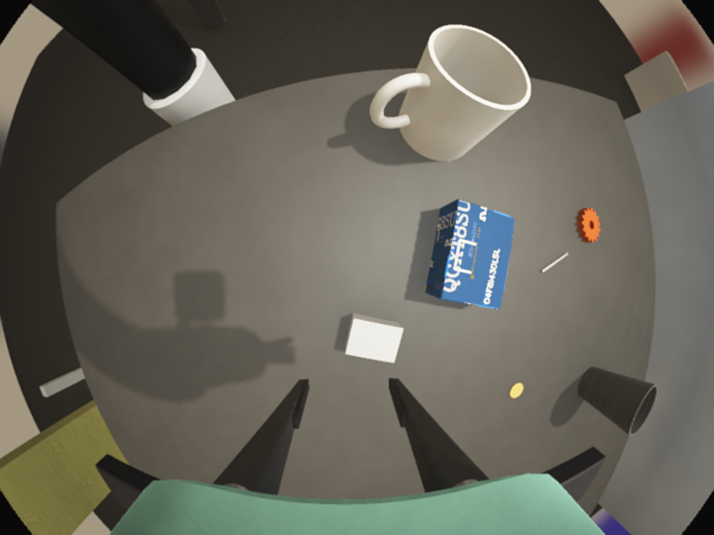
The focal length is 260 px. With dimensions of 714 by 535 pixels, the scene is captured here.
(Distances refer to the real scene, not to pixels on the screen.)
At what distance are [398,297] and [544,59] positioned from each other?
2151 mm

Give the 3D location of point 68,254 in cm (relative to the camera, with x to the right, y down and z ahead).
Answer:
(-40.2, -1.9, 20.3)

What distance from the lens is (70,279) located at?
0.672ft

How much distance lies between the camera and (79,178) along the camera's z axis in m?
0.943

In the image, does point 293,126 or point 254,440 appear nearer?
point 254,440

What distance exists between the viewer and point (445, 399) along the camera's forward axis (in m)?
0.236

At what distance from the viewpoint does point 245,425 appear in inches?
8.87

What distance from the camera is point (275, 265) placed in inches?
8.73

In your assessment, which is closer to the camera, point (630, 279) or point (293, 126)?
point (293, 126)

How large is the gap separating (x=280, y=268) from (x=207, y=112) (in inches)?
7.44

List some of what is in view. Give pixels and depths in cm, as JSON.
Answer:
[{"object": "gear", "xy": [588, 225], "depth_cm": 22.8}, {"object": "box", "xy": [470, 255], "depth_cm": 18.9}, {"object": "block", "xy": [373, 338], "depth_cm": 20.7}, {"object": "coin", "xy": [516, 389], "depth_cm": 23.9}, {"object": "mug", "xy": [446, 105], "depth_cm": 14.2}, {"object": "cup", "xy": [612, 395], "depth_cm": 18.1}]

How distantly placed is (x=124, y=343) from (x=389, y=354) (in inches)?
11.94

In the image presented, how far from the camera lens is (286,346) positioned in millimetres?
225

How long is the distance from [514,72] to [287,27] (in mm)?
1567

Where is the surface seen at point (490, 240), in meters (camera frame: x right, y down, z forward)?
(0.106, -0.022, 0.189)

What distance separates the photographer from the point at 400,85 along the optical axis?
0.447 ft

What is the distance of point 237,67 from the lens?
0.991 meters

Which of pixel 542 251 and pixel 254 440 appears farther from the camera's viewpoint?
pixel 542 251
